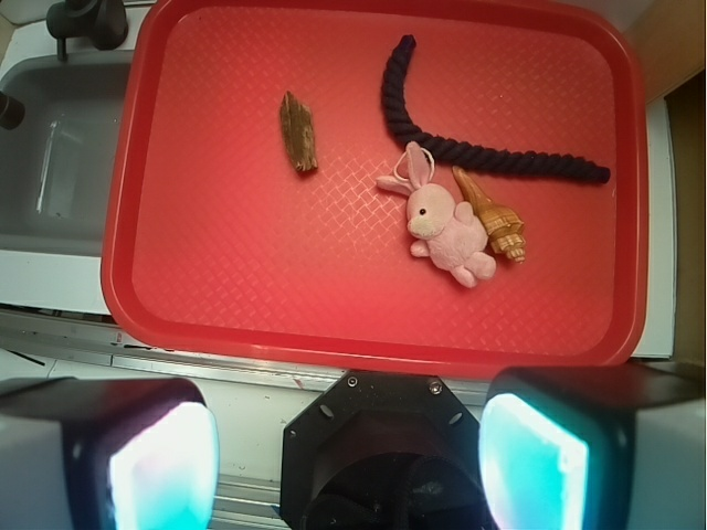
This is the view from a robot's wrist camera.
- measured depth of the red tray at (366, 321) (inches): 11.1
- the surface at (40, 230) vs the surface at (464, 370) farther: surface at (40, 230)
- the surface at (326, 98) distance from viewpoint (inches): 11.6
